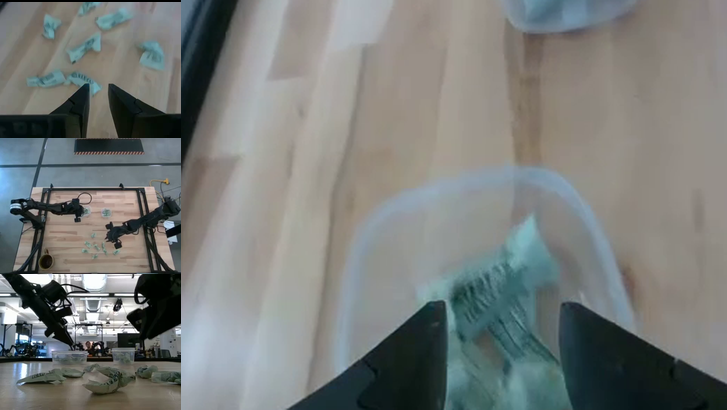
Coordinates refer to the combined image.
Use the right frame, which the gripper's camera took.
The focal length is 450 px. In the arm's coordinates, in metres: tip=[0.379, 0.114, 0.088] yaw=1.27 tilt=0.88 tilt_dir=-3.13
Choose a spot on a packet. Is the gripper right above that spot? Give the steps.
Packet: at (493, 283)
Spot straight below the gripper: (554, 371)
Error right in the image: about -0.019 m
Error up in the image: about 0.033 m
Image right, in the arm's axes = (cos(yaw), sin(yaw)) = (cos(1.27), sin(1.27)) = (0.296, 0.955)
Image up, in the arm's axes = (-sin(yaw), cos(yaw)) = (-0.955, 0.296)
Move = error right * image right + error up * image up = -0.019 * (0.296, 0.955) + 0.033 * (-0.955, 0.296) = (-0.037, -0.008) m
Target = tip + move = (0.379, 0.114) + (-0.037, -0.008) = (0.342, 0.106) m
Distance to move = sqrt((-0.037)^2 + (-0.008)^2) = 0.038 m
Lined up (within 0.02 m)? 0.038 >= 0.02, so no
